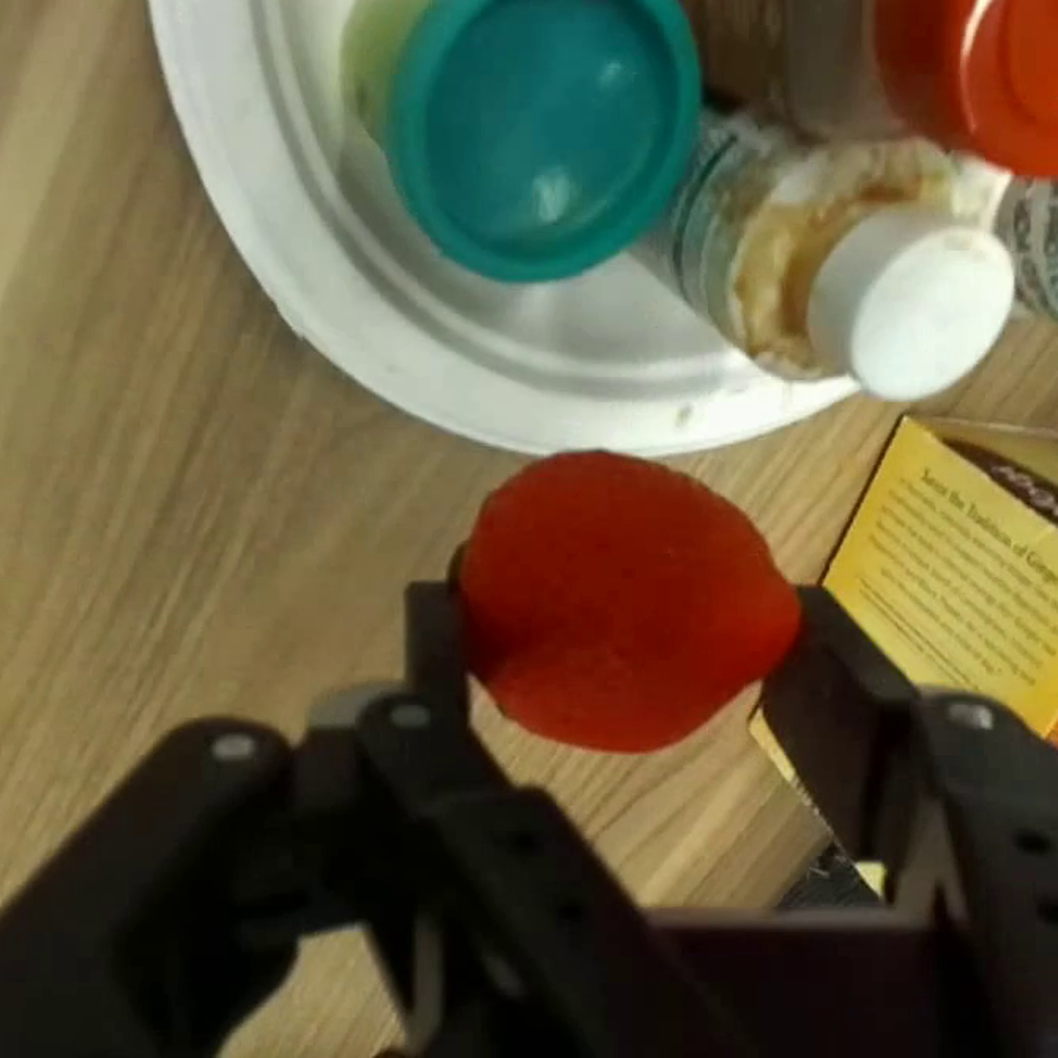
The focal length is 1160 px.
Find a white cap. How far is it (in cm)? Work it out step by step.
Position in the image: (913, 287)
Opposite edges: (858, 383), (959, 223)
Apparent size = √((959 - 858)² + (383 - 223)²) = 189 px
Physical size ≈ 2.5 cm
Distance = focal length · physical size / apparent size = 1160 · 2.5 / 189 = 15.3 cm
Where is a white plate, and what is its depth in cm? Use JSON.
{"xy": [563, 366], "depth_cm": 25.4}
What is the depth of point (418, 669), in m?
0.14
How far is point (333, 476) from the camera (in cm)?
26.8
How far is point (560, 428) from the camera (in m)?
0.26
